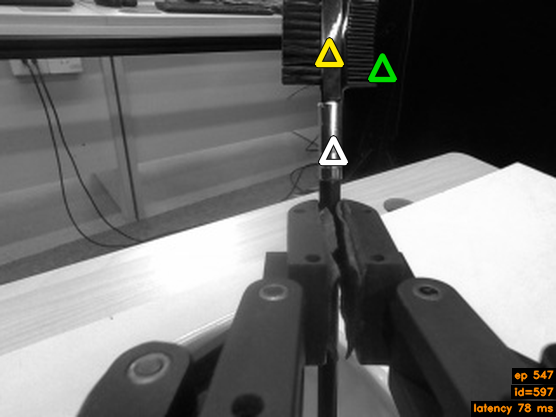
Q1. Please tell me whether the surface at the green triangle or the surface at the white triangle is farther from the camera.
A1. The surface at the green triangle sits farther back.

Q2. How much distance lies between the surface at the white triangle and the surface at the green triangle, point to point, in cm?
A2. approx 135.5 centimetres

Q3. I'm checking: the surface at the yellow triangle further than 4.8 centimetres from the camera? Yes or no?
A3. yes

